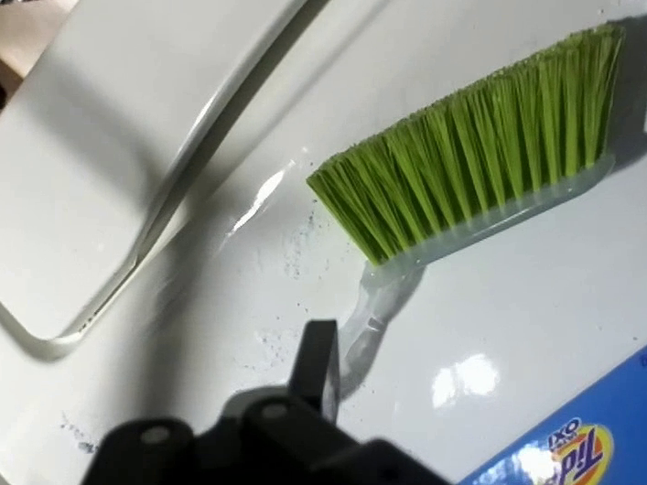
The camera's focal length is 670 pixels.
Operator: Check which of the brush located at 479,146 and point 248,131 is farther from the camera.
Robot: Point 248,131.
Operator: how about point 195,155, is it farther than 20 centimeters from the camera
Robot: Yes.
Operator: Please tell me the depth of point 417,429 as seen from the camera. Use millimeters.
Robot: 377 millimeters.
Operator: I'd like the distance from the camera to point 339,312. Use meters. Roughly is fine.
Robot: 0.35 meters.
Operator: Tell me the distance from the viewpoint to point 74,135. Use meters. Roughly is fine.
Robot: 0.39 meters.
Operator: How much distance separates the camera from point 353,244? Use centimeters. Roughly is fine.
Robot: 34 centimeters.
